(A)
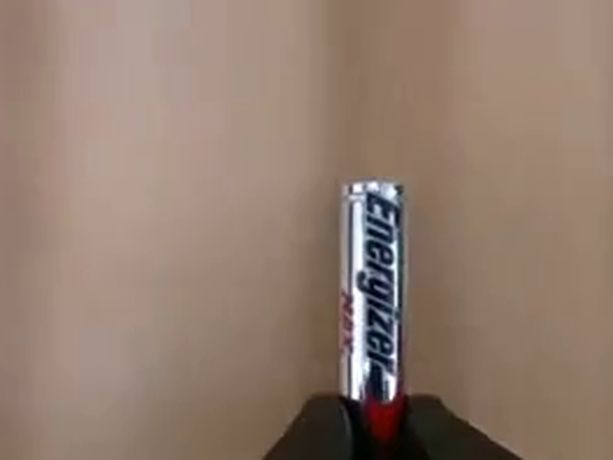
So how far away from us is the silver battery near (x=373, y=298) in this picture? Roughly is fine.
4 inches.
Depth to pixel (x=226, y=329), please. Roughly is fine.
4 inches.
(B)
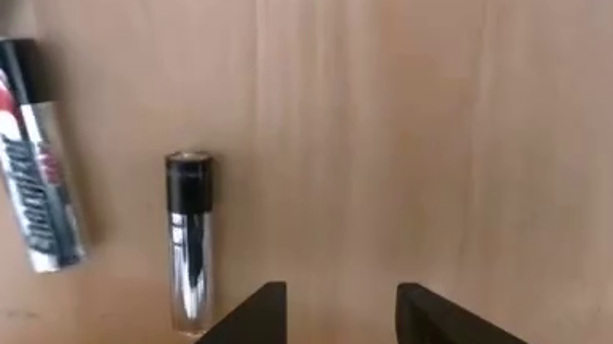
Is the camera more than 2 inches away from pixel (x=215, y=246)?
Yes.
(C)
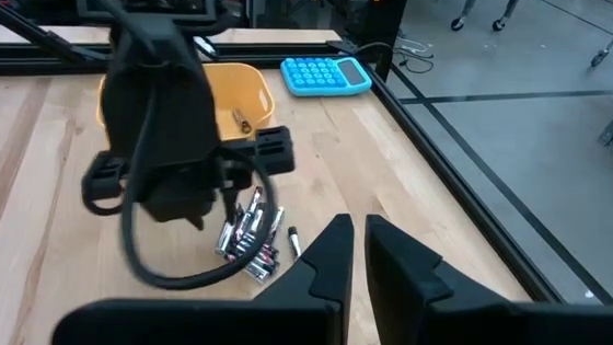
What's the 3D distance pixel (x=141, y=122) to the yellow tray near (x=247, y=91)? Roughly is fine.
14 inches.
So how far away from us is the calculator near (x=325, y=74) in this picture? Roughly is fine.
26 inches.
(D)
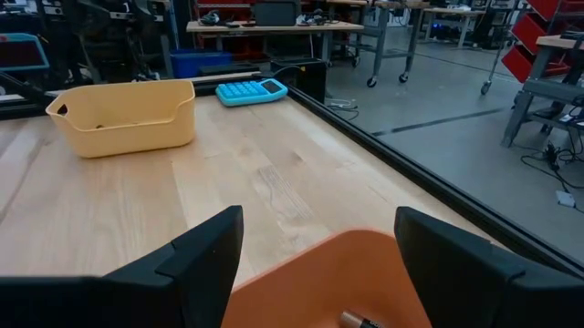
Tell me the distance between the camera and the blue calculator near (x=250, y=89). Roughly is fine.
28 inches.
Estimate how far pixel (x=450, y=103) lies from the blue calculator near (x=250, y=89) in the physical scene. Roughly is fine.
131 inches.
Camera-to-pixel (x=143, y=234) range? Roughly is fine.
13 inches.
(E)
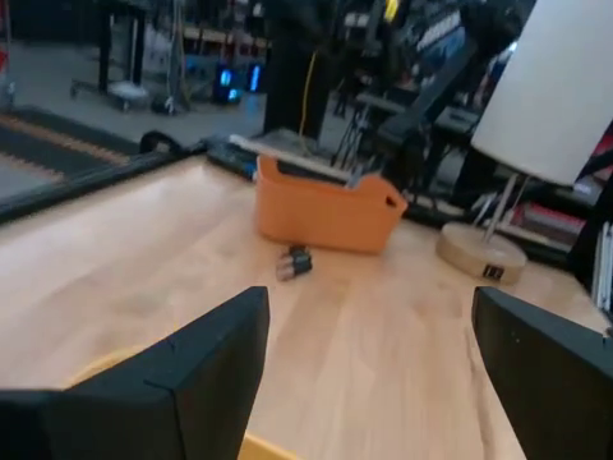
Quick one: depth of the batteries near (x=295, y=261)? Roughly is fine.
19 inches.
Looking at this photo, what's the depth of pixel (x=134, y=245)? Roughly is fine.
18 inches.
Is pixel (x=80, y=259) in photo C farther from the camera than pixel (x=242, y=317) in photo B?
Yes.
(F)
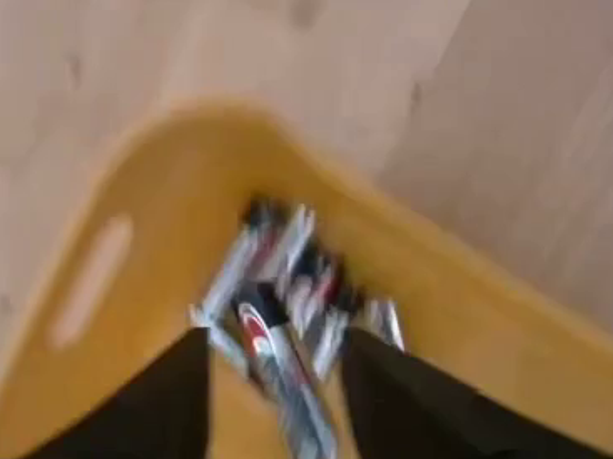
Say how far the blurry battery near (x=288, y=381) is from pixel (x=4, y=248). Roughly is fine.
6 inches.
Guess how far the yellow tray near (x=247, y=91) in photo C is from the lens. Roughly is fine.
21 inches.
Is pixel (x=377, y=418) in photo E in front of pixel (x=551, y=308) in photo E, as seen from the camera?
Yes.
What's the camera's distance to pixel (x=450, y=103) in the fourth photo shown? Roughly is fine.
133 inches.
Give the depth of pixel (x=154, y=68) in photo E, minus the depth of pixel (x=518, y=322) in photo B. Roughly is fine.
177 inches.
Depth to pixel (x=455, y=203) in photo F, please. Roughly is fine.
8 inches.
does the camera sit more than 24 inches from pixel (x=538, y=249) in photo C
Yes.
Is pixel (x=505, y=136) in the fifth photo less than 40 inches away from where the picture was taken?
Yes.
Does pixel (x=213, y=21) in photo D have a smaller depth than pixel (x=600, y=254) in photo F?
No.
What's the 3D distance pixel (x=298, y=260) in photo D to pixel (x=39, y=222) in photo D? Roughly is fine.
13 inches.
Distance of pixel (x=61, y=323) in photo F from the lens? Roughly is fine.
6 inches.
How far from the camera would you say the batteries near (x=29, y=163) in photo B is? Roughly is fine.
4 inches.
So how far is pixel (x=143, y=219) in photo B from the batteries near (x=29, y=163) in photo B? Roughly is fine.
1 inch.
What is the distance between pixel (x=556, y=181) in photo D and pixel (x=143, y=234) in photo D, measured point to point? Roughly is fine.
102 inches.
